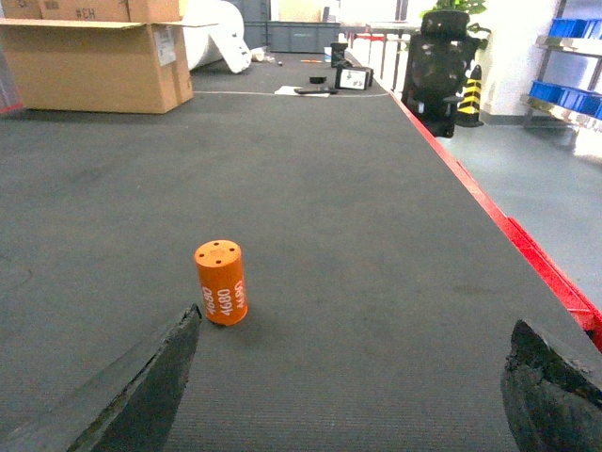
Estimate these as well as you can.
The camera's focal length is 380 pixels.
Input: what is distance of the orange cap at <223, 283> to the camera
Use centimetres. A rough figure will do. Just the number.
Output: 36
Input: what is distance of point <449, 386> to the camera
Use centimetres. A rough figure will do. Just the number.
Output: 34
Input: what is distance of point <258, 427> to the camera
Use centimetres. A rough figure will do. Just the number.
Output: 31
